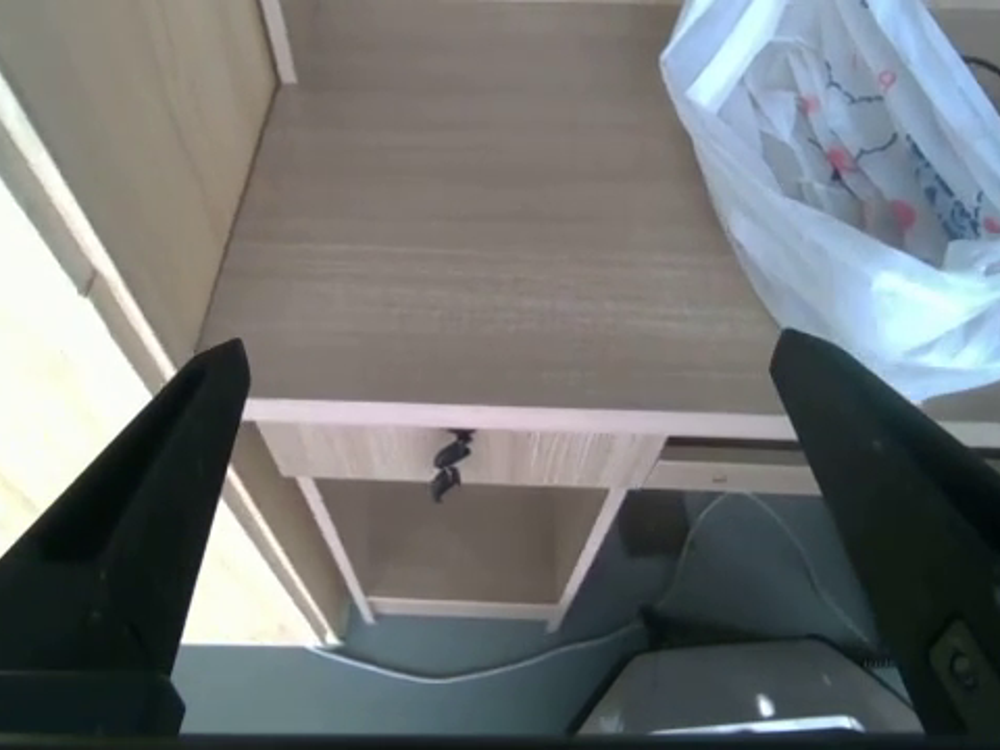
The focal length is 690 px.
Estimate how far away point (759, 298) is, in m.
0.476
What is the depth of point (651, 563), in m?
1.101
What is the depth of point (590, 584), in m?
1.088
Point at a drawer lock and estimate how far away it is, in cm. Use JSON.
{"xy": [448, 463], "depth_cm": 46.9}
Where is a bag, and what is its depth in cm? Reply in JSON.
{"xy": [861, 188], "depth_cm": 52.4}
